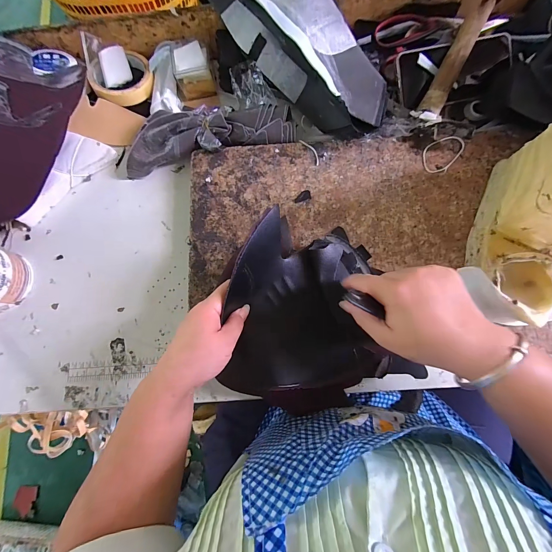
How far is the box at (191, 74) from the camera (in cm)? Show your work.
Opposite edges: (186, 43), (201, 98)
Real span ≈ 8.8 cm
Span in pixels = √((201 - 186)² + (98 - 43)²) = 57 px
Focal length ≈ 280 px
Depth = focal length · real span / span in pixels = 280 · 8.8 / 57 = 43.2 cm
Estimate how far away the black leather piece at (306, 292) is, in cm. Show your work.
Opposite edges: (216, 376), (426, 375)
Real span ≈ 23.3 cm
Span in pixels = √((426 - 216)² + (376 - 375)²) = 210 px
Depth = focal length · real span / span in pixels = 280 · 23.3 / 210 = 31.1 cm
